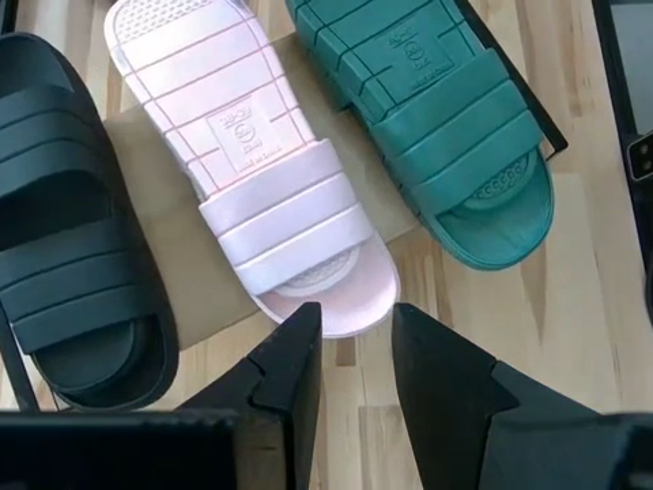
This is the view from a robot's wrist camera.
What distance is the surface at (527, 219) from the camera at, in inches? Approx. 12.3 inches
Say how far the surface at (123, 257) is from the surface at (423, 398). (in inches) Approx. 9.8 inches
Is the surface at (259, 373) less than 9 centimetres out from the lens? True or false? True
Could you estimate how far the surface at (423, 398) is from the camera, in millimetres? Approx. 83 millimetres
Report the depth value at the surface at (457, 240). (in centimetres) Approx. 31.1 centimetres
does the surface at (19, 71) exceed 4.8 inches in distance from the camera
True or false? True
